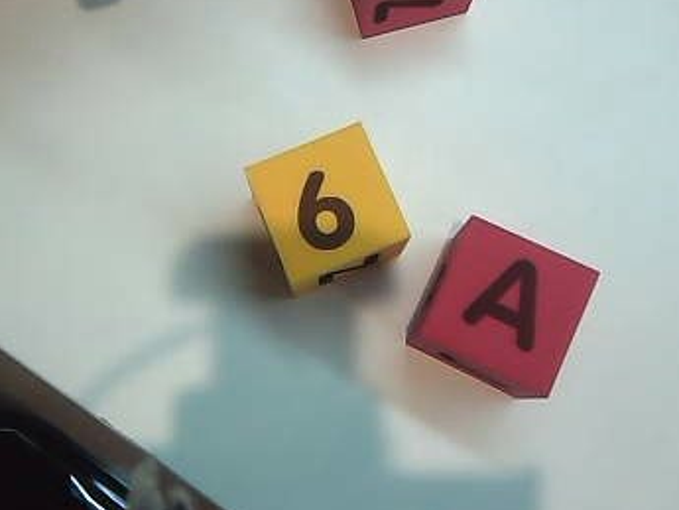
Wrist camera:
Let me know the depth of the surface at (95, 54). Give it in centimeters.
40.6
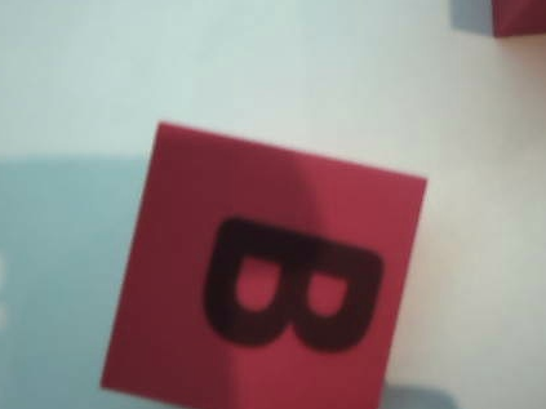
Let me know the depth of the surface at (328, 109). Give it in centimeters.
15.8
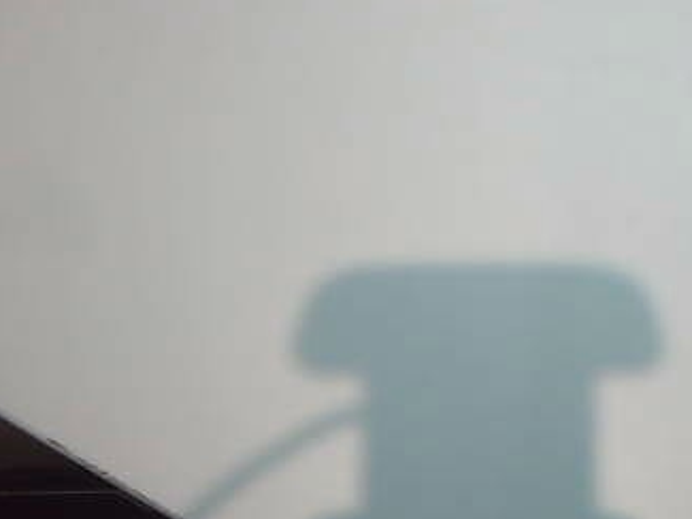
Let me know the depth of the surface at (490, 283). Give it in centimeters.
24.1
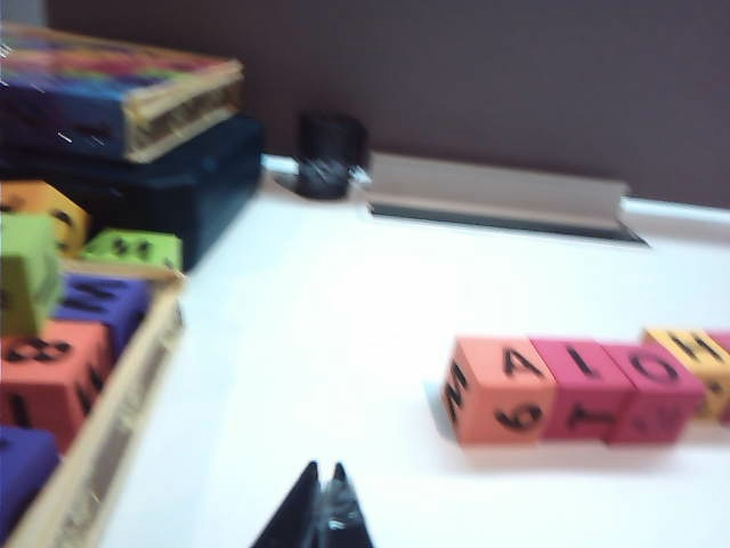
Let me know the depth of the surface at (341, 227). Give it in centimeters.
59.9
